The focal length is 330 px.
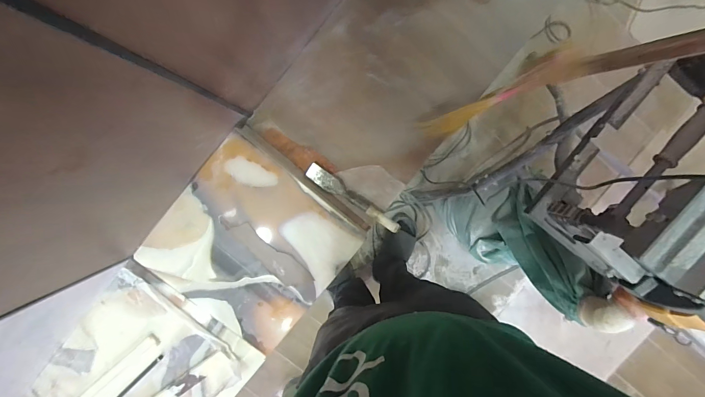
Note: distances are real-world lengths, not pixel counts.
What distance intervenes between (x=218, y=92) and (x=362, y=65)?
37.3 centimetres

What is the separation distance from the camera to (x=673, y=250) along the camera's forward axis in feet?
1.39

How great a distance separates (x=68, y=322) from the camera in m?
0.78

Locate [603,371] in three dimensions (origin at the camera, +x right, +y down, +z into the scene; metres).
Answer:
(1.023, 0.703, 1.334)

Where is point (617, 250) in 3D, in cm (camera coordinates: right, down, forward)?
(35.2, 6.9, 43.5)

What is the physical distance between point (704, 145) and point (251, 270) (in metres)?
1.55

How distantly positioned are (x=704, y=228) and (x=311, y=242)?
0.70 meters

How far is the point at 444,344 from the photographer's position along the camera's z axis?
30.2 cm

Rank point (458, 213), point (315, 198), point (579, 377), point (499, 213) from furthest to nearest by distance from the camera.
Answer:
1. point (458, 213)
2. point (499, 213)
3. point (315, 198)
4. point (579, 377)

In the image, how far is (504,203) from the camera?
1102 mm

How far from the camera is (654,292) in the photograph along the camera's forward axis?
1.422 ft

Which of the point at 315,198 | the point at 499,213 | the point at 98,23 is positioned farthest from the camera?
the point at 499,213

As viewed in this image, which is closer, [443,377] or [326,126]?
[443,377]

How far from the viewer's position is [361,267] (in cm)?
126.9

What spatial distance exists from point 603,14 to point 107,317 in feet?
5.99

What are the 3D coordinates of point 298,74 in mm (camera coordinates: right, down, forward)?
(-134, -306, 807)

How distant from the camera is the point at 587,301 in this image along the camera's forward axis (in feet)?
2.33

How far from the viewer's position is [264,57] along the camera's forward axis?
68.6 cm

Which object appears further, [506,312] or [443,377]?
[506,312]

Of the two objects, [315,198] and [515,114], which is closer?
[315,198]

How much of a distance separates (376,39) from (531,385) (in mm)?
783

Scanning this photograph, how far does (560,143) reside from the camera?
860 millimetres

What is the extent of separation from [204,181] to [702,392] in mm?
1968
